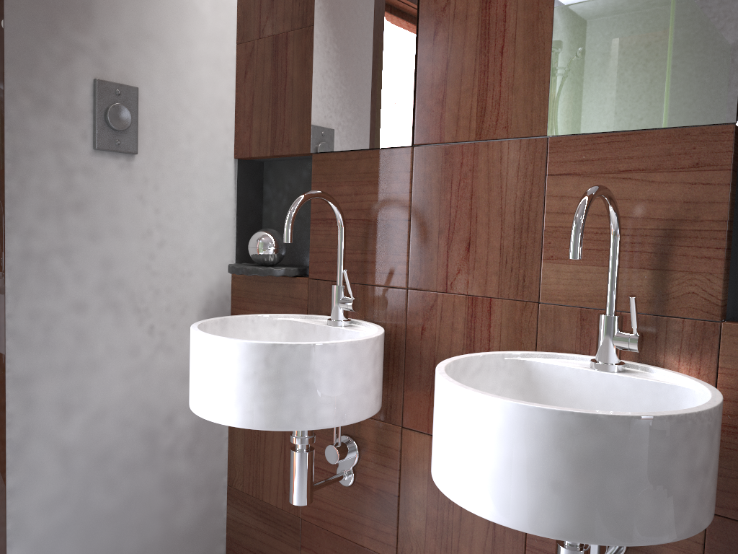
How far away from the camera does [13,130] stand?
4.49 feet

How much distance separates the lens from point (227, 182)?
5.93ft

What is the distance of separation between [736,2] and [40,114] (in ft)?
4.48

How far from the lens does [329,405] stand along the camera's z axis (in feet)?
4.00

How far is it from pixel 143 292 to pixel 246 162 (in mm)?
486

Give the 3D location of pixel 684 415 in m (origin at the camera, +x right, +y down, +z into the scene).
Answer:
(0.39, 0.17, 0.80)

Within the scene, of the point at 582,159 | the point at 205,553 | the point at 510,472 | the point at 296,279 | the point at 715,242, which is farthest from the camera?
the point at 205,553

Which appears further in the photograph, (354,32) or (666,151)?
(354,32)

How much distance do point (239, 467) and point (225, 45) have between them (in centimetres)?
119

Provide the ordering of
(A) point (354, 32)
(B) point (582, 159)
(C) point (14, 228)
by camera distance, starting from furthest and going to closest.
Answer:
(A) point (354, 32)
(C) point (14, 228)
(B) point (582, 159)

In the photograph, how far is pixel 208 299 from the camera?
70.4 inches

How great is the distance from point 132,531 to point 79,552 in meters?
0.14

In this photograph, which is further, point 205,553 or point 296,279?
point 205,553

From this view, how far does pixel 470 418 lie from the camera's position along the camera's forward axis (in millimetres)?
872

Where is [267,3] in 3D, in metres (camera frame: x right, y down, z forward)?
(-0.27, -0.73, 1.71)

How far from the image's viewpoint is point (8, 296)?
1.39 metres

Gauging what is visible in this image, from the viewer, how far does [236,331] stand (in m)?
1.52

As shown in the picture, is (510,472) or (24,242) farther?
(24,242)

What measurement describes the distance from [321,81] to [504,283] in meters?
0.70

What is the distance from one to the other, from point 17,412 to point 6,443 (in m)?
0.07

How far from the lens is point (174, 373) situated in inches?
67.7

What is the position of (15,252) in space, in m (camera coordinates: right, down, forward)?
(-0.77, -0.05, 1.39)

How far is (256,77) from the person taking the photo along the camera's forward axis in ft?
5.72
